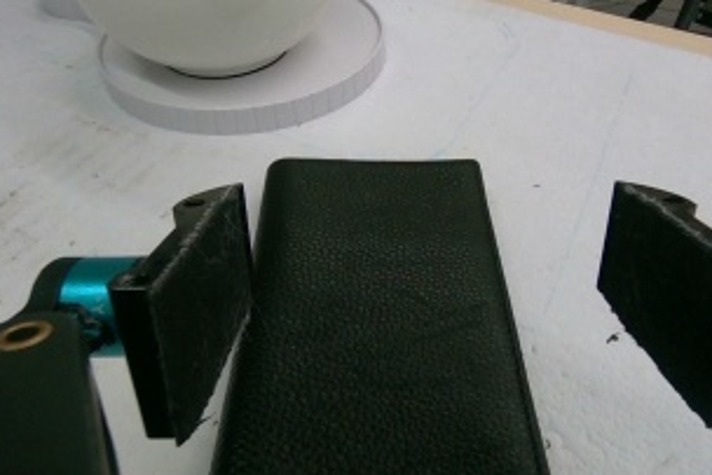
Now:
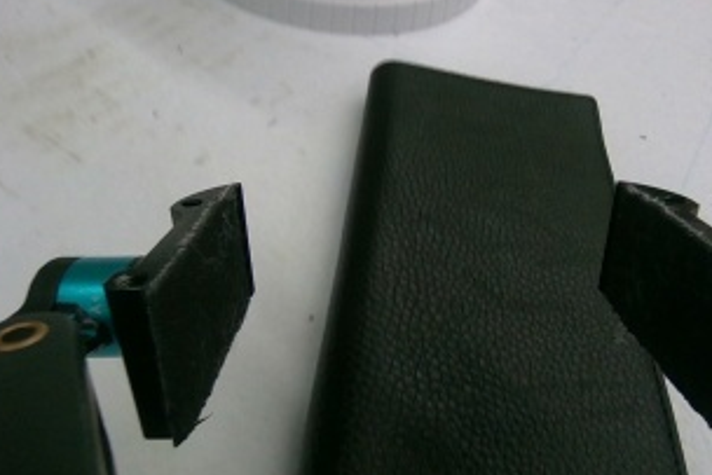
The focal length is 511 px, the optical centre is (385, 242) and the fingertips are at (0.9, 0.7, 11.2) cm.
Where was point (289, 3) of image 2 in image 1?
[194, 114]
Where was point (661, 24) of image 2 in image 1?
[554, 69]
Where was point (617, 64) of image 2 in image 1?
[511, 116]
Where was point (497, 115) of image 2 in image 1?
[382, 194]
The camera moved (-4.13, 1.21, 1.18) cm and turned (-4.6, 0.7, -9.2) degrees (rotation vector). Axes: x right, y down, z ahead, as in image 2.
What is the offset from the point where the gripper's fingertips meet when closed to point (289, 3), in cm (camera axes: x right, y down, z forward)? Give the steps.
Same point in image 1: (194, 114)
Lens distortion: small
Corrected for the turn = (194, 114) rotated by (4.6, -0.7, 9.2) degrees = (209, 38)
Shift in x = 209 - 289 = -80 px
Pixels from centre = 209 - 385 = -176 px
Depth = (focal length * move right - pixels from centre * move ahead) / shift = (511 * (-4.13) - (-176) * 1.18) / (-80) = (-2110.43 - (-207.68)) / (-80) = -1902.75 / (-80) = 23.8 cm
Right of the camera = (x - centre x) * depth / focal length = (289 - 385) * 23.8 / 511 = -4.5 cm
Down from the camera = (y - centre y) * depth / focal length = (3 - 242) * 23.8 / 511 = -11.1 cm
Offset = (right, down, depth) - fingertips = (-4.5, -11.1, 23.8) - (0.9, 0.7, 11.2) = (-5.4, -11.8, 12.6) cm
Between the fingers? no
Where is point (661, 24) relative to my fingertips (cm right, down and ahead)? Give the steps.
Same point in image 1: (554, 69)
Lens distortion: small
Corrected for the turn = (554, 69) rotated by (4.6, -0.7, 9.2) degrees = (581, 53)
Shift in x = 581 - 661 = -80 px
Pixels from centre = 581 - 385 = 196 px
Depth = (focal length * move right - pixels from centre * move ahead) / shift = (511 * (-4.13) - 196 * 1.18) / (-80) = (-2110.43 - 231.28) / (-80) = -2341.71 / (-80) = 29.3 cm
Right of the camera: about 16.0 cm
Down from the camera: about -12.6 cm
Offset = (right, down, depth) - fingertips = (16.0, -12.6, 29.3) - (0.9, 0.7, 11.2) = (15.1, -13.3, 18.1) cm
Between the fingers? no
